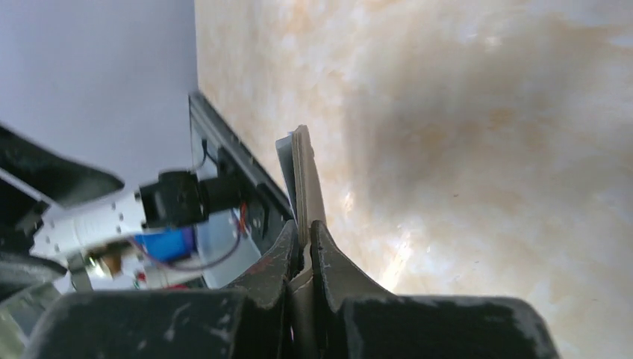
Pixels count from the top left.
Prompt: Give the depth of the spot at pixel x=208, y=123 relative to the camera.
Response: 66.3 centimetres.

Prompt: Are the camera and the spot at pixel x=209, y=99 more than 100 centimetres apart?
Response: No.

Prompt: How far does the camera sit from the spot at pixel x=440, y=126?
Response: 21.7 centimetres.

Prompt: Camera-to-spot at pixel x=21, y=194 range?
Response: 24.1 centimetres.

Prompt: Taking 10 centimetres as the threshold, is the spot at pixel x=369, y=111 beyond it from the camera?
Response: Yes.

